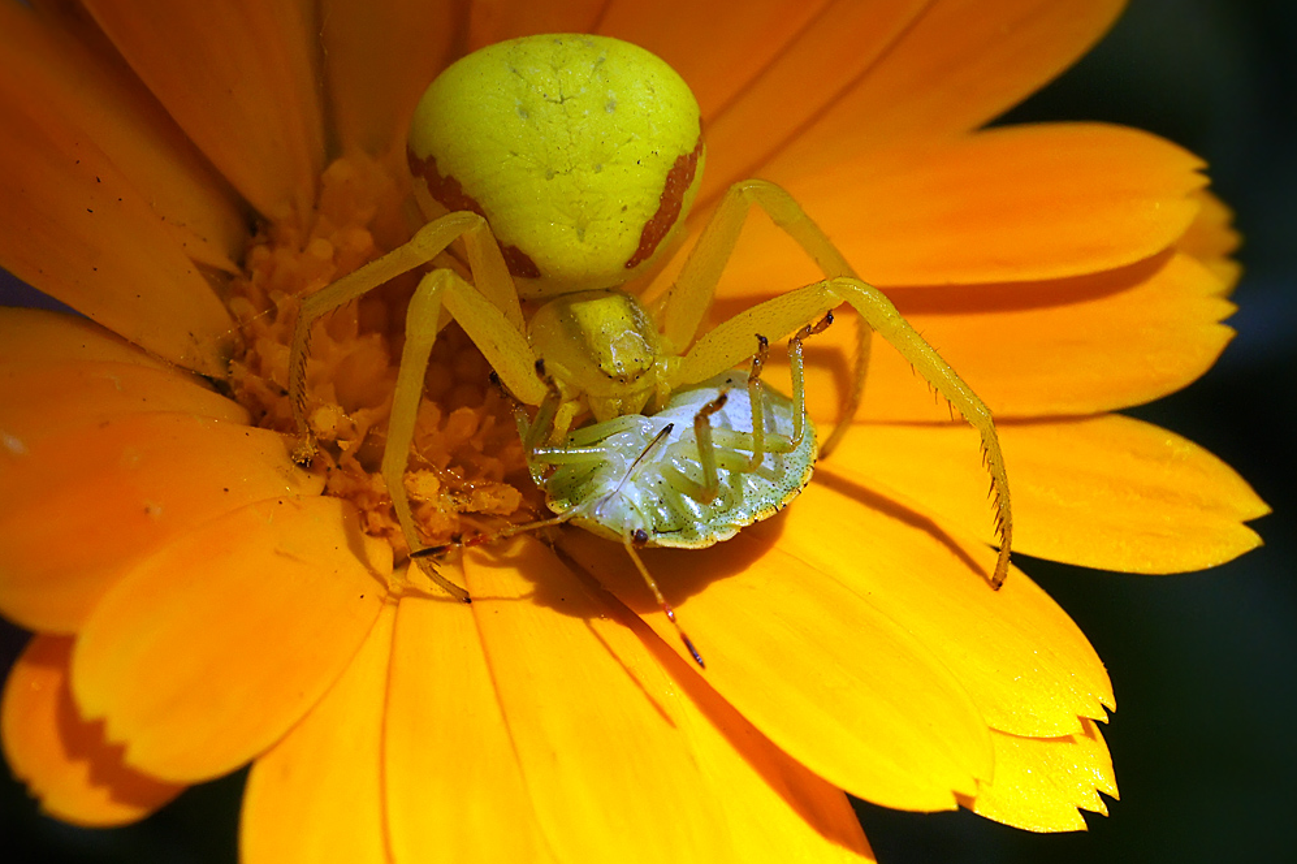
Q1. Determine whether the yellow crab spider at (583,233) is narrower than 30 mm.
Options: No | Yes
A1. Yes

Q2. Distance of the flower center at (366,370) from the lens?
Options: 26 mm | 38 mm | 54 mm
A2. 38 mm

